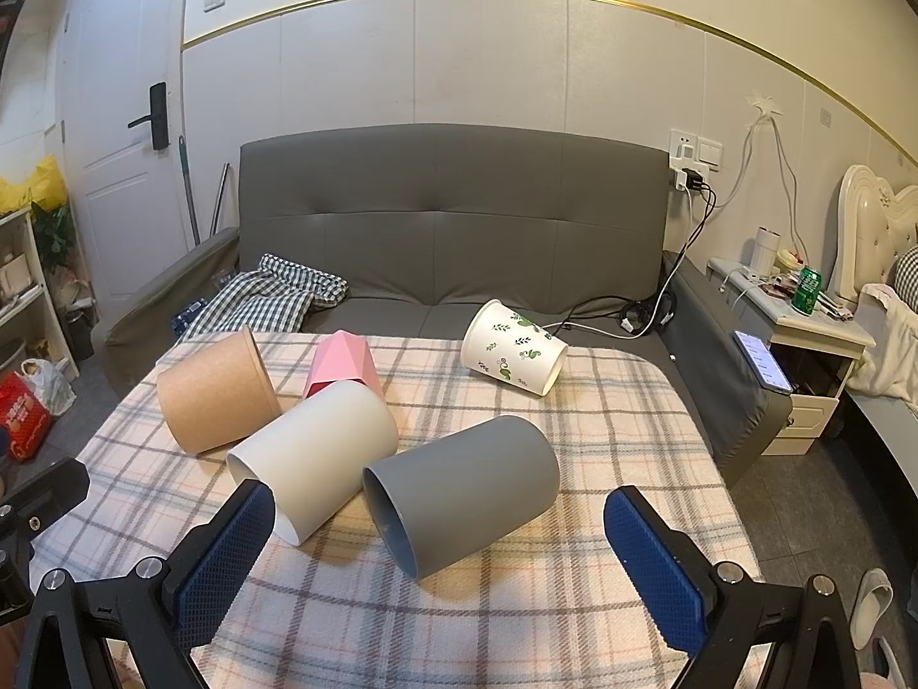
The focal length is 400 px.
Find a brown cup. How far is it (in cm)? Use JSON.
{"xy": [216, 398], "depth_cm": 25.7}
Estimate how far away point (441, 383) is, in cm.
37.8
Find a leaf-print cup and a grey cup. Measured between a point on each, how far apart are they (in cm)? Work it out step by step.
Leaf-print cup: at (516, 355), depth ≈ 33.8 cm
Grey cup: at (461, 491), depth ≈ 19.3 cm
Gap across the image ≈ 9.1 cm
Depth gap = 33.8 − 19.3 = 14.5 cm
Distance = √(gap across the image² + depth gap²) = √(9.1² + 14.5²) = 17.1 cm
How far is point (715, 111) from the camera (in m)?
0.71
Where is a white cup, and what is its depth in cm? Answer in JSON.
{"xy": [319, 453], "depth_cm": 21.7}
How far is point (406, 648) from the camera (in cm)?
17.4
